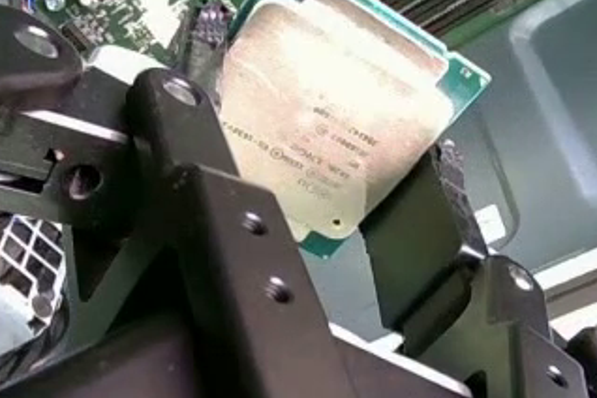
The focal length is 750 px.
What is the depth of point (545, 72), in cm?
27.6
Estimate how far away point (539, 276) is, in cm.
20.4
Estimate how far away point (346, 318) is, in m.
0.250
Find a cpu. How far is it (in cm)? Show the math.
Pixel: (335, 100)
Edge pixels: (230, 45), (411, 170)
Size in the image = sqrt((411 - 230)**2 + (170 - 45)**2) = 220 px
Physical size ~ 4.4 cm
Distance = focal length * physical size / size in the image = 750 * 4.4 / 220 = 15.0 cm
